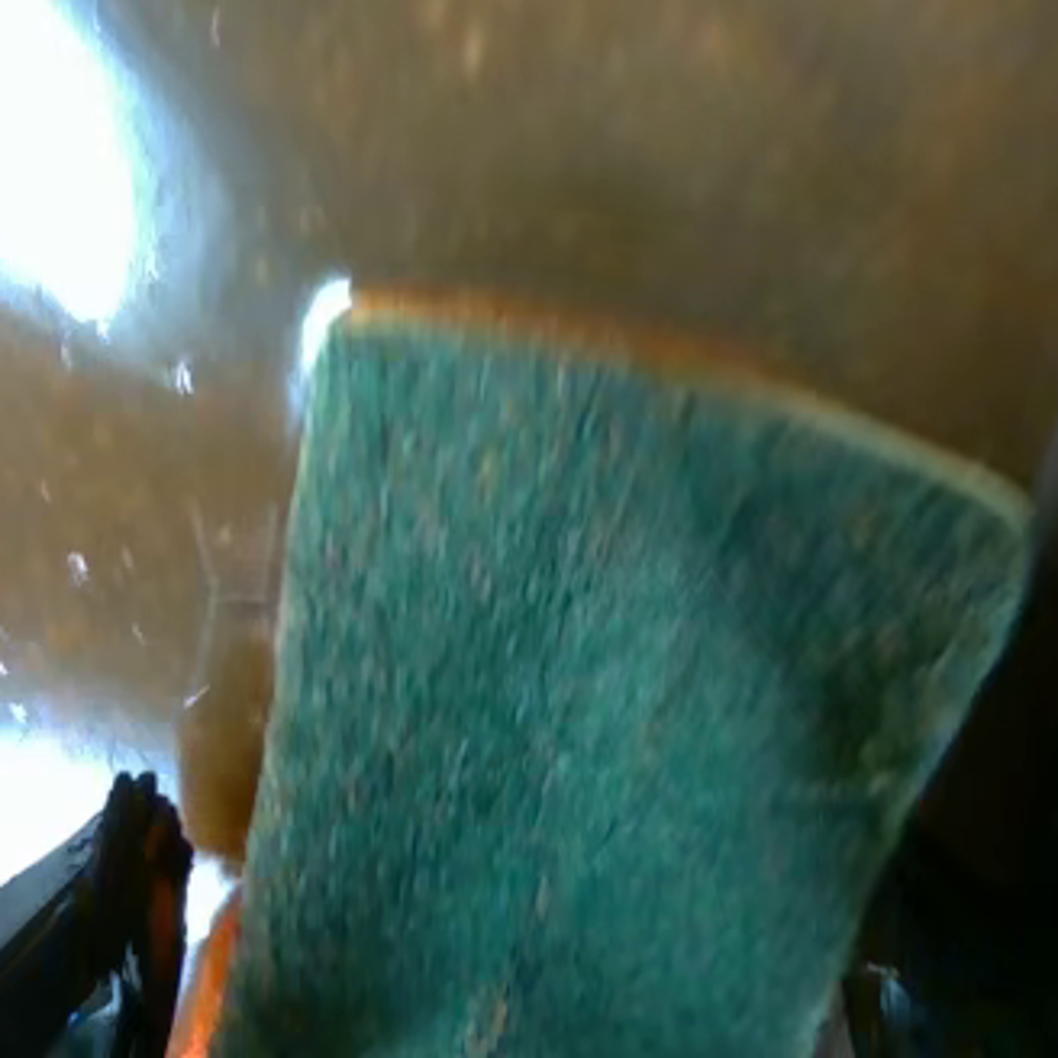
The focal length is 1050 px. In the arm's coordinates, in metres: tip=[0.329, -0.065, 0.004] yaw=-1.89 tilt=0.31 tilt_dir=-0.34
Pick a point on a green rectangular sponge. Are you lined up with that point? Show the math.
Green rectangular sponge: pixel (601, 701)
Where the gripper would land: (500, 850)
Offset right in the picture ~ 0.008 m
Offset up in the picture ~ 0.018 m
Picture right, in the arm's axes = (cos(yaw), sin(yaw)) = (cos(-1.89), sin(-1.89)) = (-0.314, -0.949)
Picture up, in the arm's axes = (-sin(yaw), cos(yaw)) = (0.949, -0.314)
Move = offset right * picture right + offset up * picture up = 0.008 * (-0.314, -0.949) + 0.018 * (0.949, -0.314) = (0.015, -0.013) m
Target = tip + move = (0.329, -0.065) + (0.015, -0.013) = (0.344, -0.078) m
Length of the move = sqrt(0.015**2 + (-0.013)**2) = 0.01985 m
Lined up (within 0.02 m)? 0.01985 < 0.02, so yes
